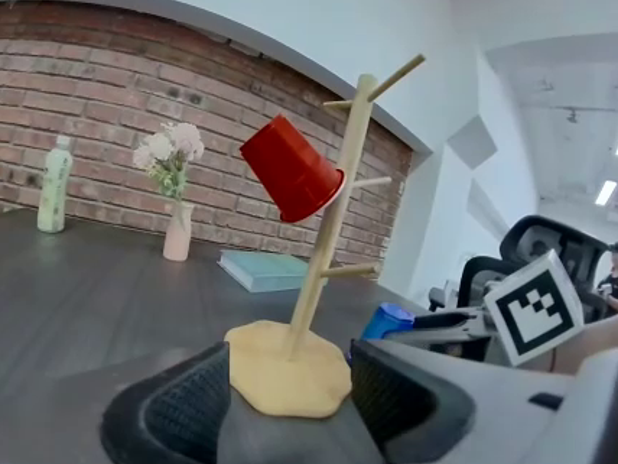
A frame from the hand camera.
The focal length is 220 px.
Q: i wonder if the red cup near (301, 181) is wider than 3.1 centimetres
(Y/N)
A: Y.
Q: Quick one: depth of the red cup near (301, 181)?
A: 16.8 centimetres.
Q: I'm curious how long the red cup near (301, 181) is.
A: 7.9 centimetres.
